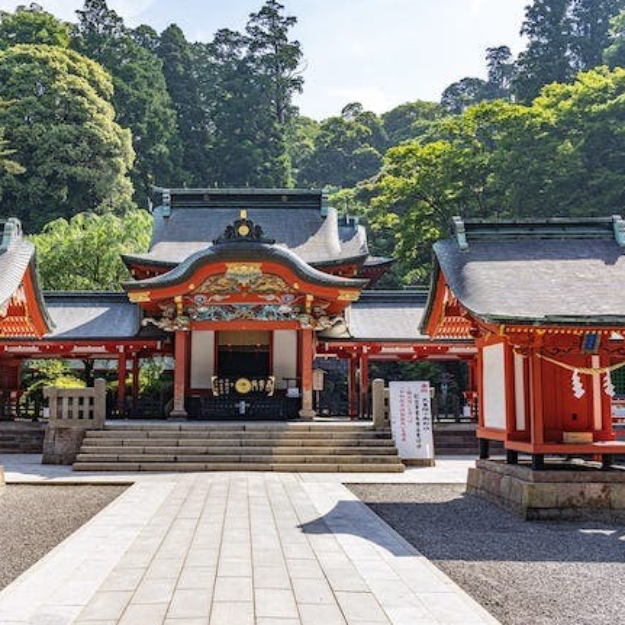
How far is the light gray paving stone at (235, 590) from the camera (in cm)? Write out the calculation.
Edge pixels: (214, 589), (252, 589)
Actual size ≈ 32.6 cm
Size in pixels = 252 − 214 = 38 px
Focal length ≈ 680 px
Distance from the camera = focal length × actual size / size in pixels = 680 × 32.6 / 38 = 583.4 cm
